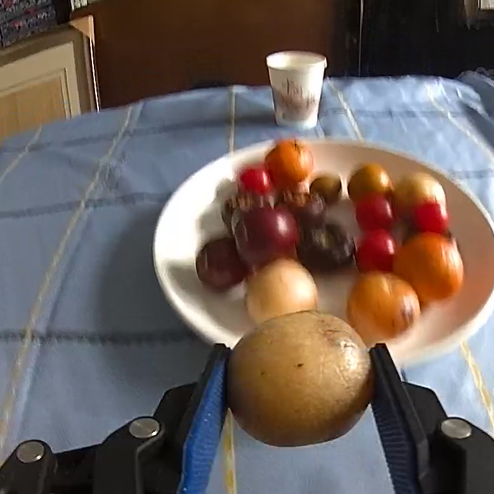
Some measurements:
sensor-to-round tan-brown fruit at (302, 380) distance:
0.10 m
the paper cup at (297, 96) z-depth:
0.44 m
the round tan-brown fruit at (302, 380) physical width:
0.04 m
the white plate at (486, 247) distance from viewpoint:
0.27 m
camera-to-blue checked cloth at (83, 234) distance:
0.32 m
